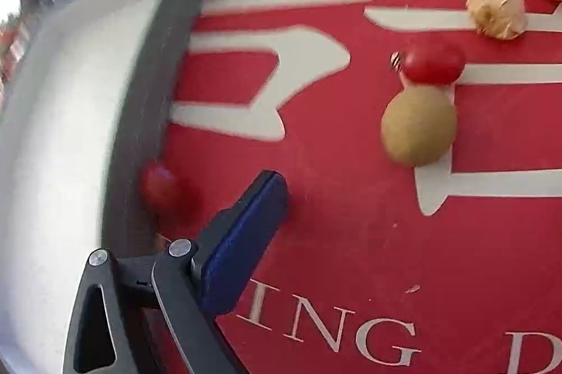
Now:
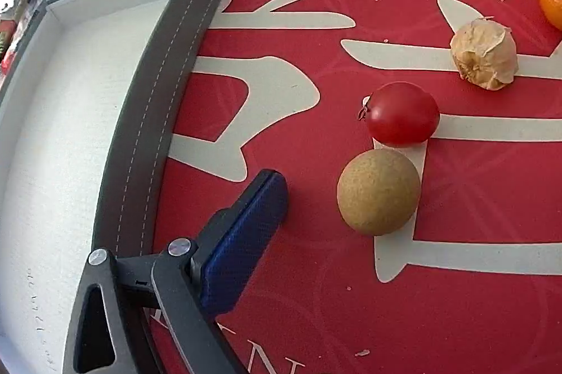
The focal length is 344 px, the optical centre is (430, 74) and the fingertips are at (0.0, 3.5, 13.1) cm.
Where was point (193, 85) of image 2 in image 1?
[222, 60]
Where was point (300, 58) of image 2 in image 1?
[327, 28]
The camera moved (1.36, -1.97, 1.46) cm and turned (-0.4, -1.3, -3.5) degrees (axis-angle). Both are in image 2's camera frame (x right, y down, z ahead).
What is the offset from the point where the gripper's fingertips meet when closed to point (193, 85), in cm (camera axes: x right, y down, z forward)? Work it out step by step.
In image 1: (222, 60)
Lens distortion: too large to triangulate
Depth by eye ≈ 13.8 cm
Right of the camera ≈ -11.5 cm
Down from the camera ≈ 0.5 cm
From the fingertips = (right, down, depth) − fingertips = (-11.5, 0.5, 13.8) − (0.0, 3.5, 13.1) = (-11.5, -3.0, 0.7) cm
Between the fingers? no
